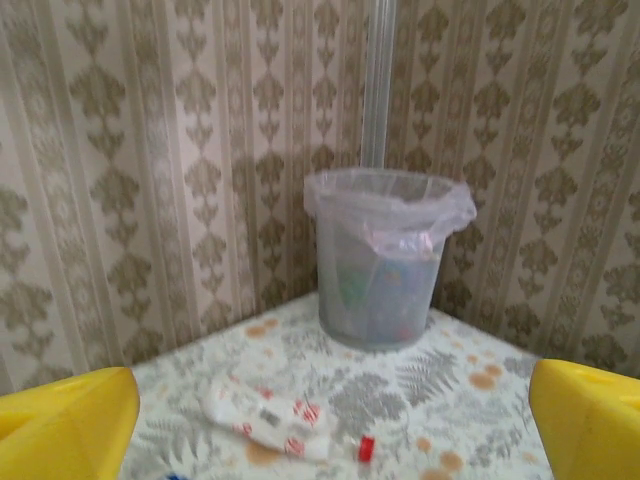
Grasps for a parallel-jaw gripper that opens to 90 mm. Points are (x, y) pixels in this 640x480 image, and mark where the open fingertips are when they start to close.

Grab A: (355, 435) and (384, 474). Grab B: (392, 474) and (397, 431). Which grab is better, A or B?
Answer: A

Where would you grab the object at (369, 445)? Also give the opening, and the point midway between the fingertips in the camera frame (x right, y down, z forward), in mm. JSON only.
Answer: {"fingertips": [[351, 452], [380, 459]], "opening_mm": 37, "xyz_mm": [54, 275, 494]}

